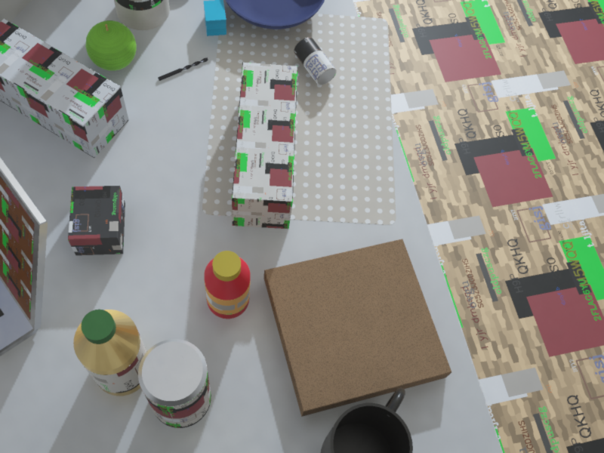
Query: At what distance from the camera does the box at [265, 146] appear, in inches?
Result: 33.8
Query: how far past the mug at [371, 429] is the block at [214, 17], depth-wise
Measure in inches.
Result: 8.0
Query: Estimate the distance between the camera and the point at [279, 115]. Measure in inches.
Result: 34.6
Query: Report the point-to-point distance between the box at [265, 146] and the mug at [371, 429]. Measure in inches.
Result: 13.8
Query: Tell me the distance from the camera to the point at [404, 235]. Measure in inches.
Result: 35.6
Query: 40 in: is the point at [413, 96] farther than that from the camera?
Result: yes
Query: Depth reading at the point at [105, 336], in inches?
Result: 25.9
